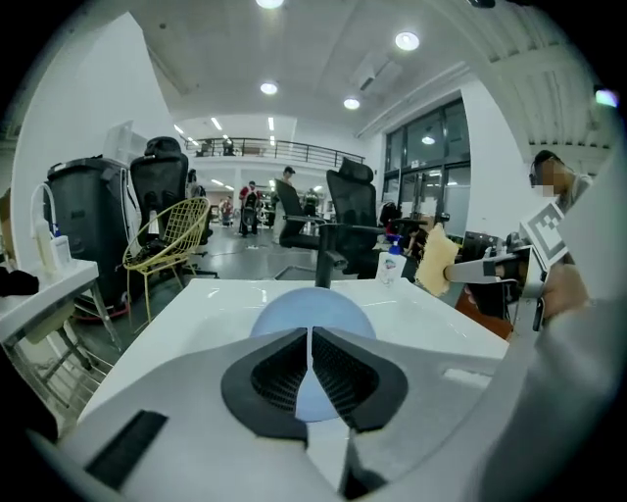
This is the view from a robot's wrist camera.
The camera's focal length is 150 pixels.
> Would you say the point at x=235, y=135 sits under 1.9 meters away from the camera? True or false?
False.
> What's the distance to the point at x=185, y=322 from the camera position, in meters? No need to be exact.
0.21
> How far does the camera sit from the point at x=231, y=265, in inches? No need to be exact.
66
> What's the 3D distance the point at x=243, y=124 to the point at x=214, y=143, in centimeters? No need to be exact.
123
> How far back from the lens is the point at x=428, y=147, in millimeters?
2850
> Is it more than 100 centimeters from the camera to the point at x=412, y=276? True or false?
False.
